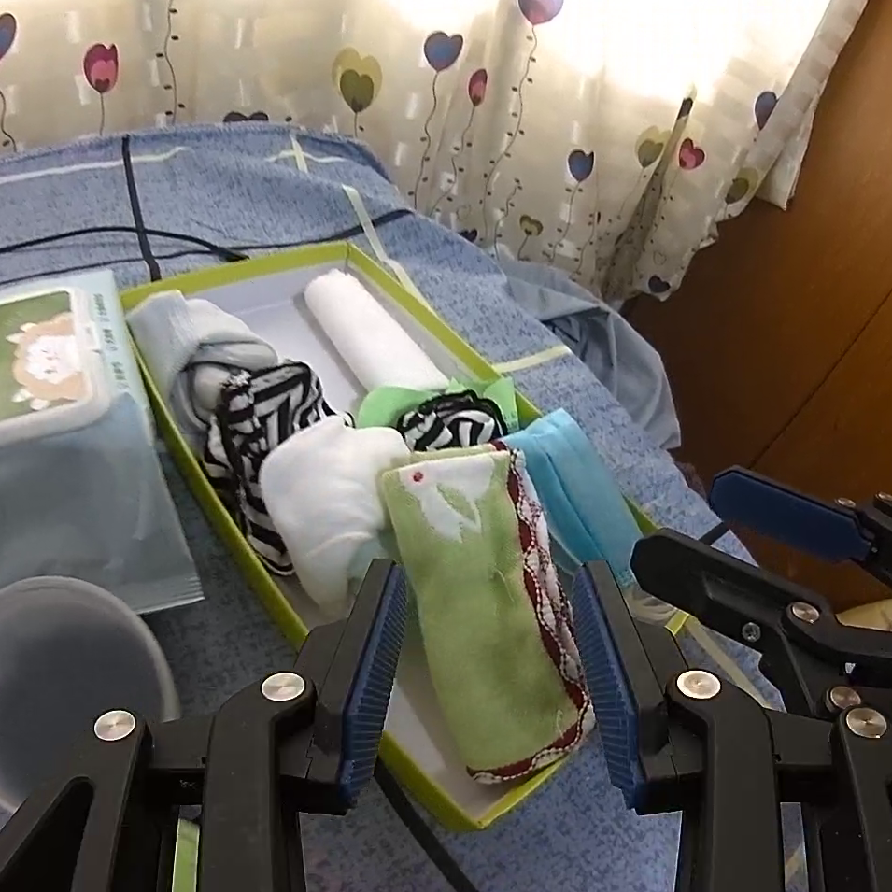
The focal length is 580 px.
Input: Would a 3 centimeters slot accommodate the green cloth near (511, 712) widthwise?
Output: No.
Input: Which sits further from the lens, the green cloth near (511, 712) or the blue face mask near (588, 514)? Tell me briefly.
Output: The blue face mask is the farther one.
